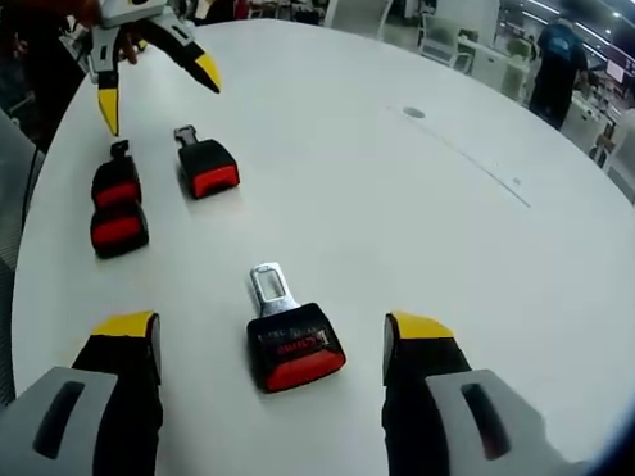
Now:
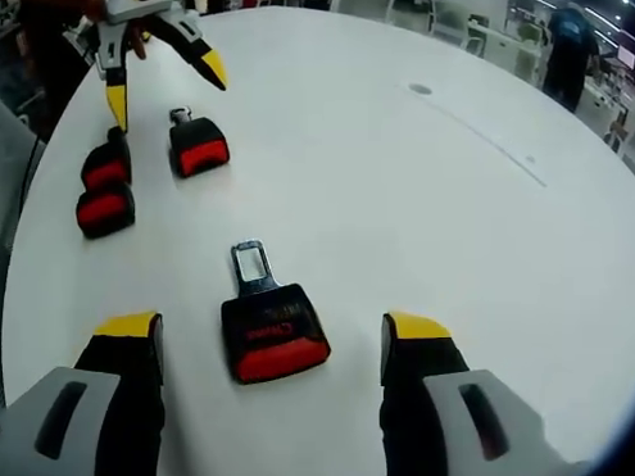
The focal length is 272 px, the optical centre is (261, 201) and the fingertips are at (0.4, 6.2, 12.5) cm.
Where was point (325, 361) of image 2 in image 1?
[340, 369]
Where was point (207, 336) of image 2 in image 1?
[232, 352]
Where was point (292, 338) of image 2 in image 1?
[314, 351]
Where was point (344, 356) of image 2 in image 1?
[358, 366]
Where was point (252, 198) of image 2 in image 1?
[263, 220]
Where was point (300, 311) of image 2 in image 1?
[319, 327]
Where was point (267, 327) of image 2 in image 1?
[292, 342]
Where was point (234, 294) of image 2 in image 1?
[255, 314]
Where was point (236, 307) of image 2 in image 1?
[260, 326]
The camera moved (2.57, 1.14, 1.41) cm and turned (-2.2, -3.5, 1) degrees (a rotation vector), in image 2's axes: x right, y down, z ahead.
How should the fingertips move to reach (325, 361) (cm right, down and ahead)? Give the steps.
In image 1: (340, 369)
Lens distortion: too large to triangulate
Depth by eye: about 13.4 cm
Right of the camera: about 3.7 cm
Down from the camera: about 9.2 cm
From the fingertips = (right, down, depth) - fingertips = (3.7, 9.2, 13.4) - (0.4, 6.2, 12.5) = (3.3, 3.0, 0.9) cm
Between the fingers? no
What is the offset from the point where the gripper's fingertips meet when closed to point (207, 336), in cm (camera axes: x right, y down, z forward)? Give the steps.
In image 1: (232, 352)
Lens distortion: large, but it mostly cancels out here
With the camera's turn undone = (232, 352) rotated by (2.2, 3.5, -1) degrees = (252, 338)
Shift in x = 252 - 207 = 45 px
Pixels from centre = 252 - 261 = -9 px
Depth = (focal length * move right - pixels from centre * move ahead) / shift = (272 * 2.57 - (-9) * 1.41) / 45 = (699.04 - (-12.69)) / 45 = 711.73 / 45 = 15.8 cm
Right of the camera: about -3.5 cm
Down from the camera: about 8.8 cm
From the fingertips = (right, down, depth) - fingertips = (-3.5, 8.8, 15.8) - (0.4, 6.2, 12.5) = (-3.9, 2.6, 3.3) cm
Between the fingers? no
